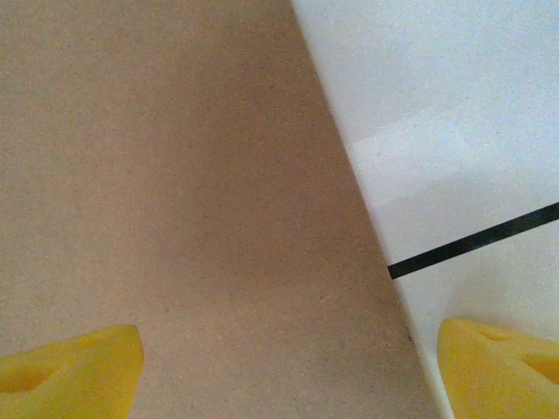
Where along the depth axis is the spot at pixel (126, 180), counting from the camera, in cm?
13.2 cm

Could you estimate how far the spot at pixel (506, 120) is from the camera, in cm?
9.0 cm

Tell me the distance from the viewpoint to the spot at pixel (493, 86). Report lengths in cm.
9.1 cm

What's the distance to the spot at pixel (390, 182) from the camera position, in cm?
9.9 cm

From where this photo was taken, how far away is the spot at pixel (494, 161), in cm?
9.0 cm

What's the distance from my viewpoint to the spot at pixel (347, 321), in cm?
10.1 cm

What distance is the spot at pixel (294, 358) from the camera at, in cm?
10.6 cm

